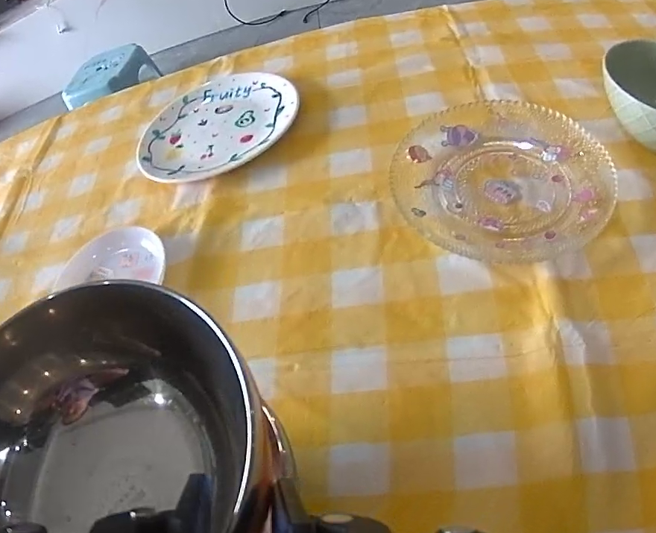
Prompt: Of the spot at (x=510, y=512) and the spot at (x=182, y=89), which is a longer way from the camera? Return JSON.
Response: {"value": "spot at (x=182, y=89)"}

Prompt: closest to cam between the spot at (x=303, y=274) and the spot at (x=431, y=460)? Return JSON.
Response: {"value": "spot at (x=431, y=460)"}

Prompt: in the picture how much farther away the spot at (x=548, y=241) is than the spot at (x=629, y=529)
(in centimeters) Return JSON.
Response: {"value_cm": 10.2}

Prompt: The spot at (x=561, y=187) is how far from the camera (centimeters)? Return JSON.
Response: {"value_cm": 33.7}

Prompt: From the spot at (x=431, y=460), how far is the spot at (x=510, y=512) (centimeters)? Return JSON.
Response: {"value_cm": 4.7}

